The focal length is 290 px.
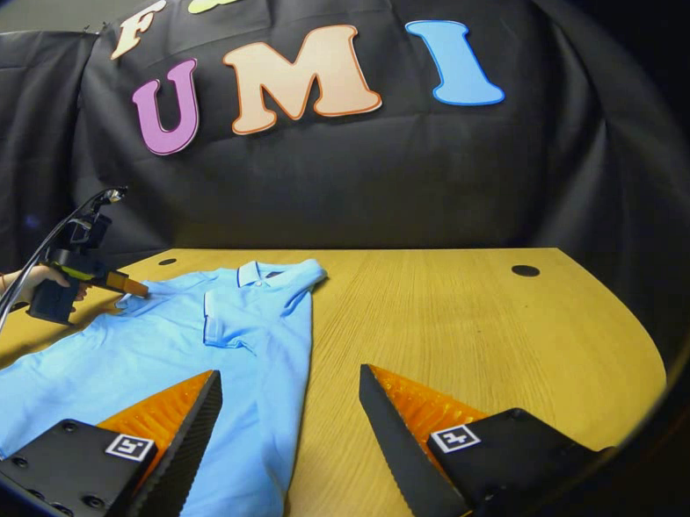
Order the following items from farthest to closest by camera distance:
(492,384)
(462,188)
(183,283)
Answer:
(462,188)
(183,283)
(492,384)

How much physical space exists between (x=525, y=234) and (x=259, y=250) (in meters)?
0.676

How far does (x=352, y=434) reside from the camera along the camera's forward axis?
0.567 feet

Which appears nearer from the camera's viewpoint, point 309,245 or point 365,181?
point 365,181

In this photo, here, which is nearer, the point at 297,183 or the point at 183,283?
the point at 183,283

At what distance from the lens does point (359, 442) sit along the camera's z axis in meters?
0.164

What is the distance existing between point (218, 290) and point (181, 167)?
19.49 inches

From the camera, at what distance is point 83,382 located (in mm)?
179

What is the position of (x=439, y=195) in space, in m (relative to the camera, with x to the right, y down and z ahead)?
(0.213, -0.154, 0.585)

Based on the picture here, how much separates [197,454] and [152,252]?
0.919 metres

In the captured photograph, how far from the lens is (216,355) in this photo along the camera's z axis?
0.271 m

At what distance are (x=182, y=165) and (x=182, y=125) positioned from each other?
0.444ft

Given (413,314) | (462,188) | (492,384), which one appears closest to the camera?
(492,384)

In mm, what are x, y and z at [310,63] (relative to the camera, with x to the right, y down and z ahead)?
(-51, -519, 507)

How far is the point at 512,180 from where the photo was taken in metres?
0.536

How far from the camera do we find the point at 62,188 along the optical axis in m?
0.595

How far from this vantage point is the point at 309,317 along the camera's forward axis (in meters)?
0.342

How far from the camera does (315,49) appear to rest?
0.491m

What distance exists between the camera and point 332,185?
62.0 cm

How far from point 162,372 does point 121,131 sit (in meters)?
0.908

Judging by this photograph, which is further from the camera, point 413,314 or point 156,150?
point 156,150

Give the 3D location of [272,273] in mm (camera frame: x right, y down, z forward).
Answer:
(-140, 33, 528)

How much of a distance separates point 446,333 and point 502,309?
10.3 cm
